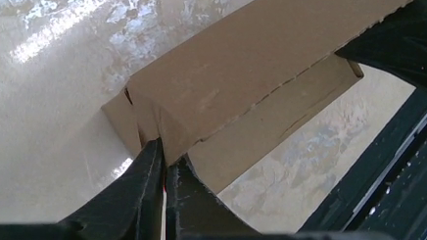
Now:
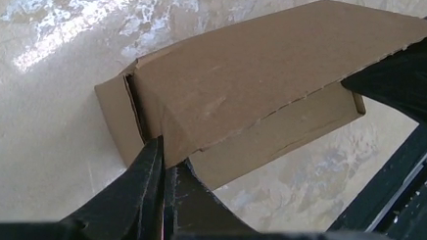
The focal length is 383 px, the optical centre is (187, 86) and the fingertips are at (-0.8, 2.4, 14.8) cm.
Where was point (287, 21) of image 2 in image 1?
[269, 7]
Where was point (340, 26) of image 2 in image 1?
[316, 5]
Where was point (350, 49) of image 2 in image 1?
[330, 28]
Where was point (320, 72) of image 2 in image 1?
[305, 53]
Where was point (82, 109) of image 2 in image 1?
[74, 97]
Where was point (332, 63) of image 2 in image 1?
[315, 43]
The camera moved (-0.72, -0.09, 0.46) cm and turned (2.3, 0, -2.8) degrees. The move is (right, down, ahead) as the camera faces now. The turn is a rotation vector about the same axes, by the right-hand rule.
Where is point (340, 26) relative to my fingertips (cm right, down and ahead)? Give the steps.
Same point in image 1: (316, 5)
Lens distortion: small
Corrected for the turn = (316, 5) rotated by (-2.3, 0, 2.8) degrees = (318, 27)
Shift in x = 318 − 340 = -22 px
Pixels from centre = 318 − 187 = 131 px
Depth = (focal length × move right − pixels from centre × move ahead) / shift = (383 × (-0.72) − 131 × 0.46) / (-22) = (-275.76 − 60.26) / (-22) = -336.02 / (-22) = 15.3 cm
Right of the camera = (x − centre x) × depth / focal length = (340 − 187) × 15.3 / 383 = 6.1 cm
Down from the camera = (y − centre y) × depth / focal length = (26 − 86) × 15.3 / 383 = -2.4 cm
Offset = (right, down, depth) − fingertips = (6.1, -2.4, 15.3) − (-0.8, 2.4, 14.8) = (6.9, -4.8, 0.5) cm
Between the fingers? no
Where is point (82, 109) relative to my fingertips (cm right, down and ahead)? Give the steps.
Same point in image 1: (74, 97)
Lens distortion: small
Corrected for the turn = (74, 97) rotated by (-2.3, 0, 2.8) degrees = (73, 107)
Shift in x = 73 − 82 = -9 px, too small to triangulate
Depth ≈ 24.4 cm
Right of the camera = (x − centre x) × depth / focal length = (82 − 187) × 24.4 / 383 = -6.7 cm
Down from the camera = (y − centre y) × depth / focal length = (109 − 86) × 24.4 / 383 = 1.5 cm
Offset = (right, down, depth) − fingertips = (-6.7, 1.5, 24.4) − (-0.8, 2.4, 14.8) = (-5.9, -0.9, 9.6) cm
Between the fingers? no
